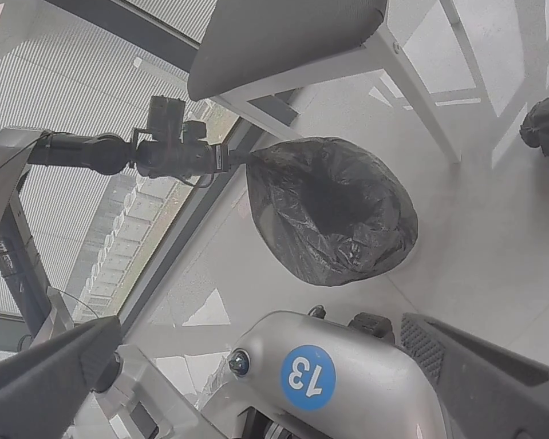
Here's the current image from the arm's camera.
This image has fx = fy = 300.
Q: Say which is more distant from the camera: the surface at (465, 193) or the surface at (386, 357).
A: The surface at (465, 193)
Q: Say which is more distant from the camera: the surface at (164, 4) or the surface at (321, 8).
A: The surface at (164, 4)
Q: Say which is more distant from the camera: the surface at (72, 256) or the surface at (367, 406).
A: The surface at (72, 256)
